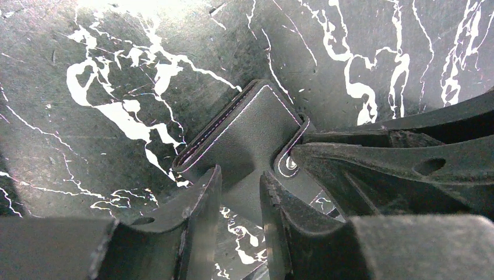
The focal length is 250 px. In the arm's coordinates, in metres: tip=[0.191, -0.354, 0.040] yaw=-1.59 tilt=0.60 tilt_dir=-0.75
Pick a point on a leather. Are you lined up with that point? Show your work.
Leather: pixel (246, 141)
Spot straight below the gripper: (234, 167)
Error right in the image ~ 0.007 m
Error up in the image ~ 0.016 m
Image right, in the arm's axes = (cos(yaw), sin(yaw)) = (cos(-1.59), sin(-1.59)) = (-0.019, -1.000)
Image up, in the arm's axes = (-sin(yaw), cos(yaw)) = (1.000, -0.019)
Move = error right * image right + error up * image up = 0.007 * (-0.019, -1.000) + 0.016 * (1.000, -0.019) = (0.016, -0.007) m
Target = tip + move = (0.191, -0.354) + (0.016, -0.007) = (0.207, -0.361) m
Distance to move = sqrt(0.016**2 + (-0.007)**2) = 0.017 m
Lined up (within 0.02 m)? 0.017 < 0.02, so yes
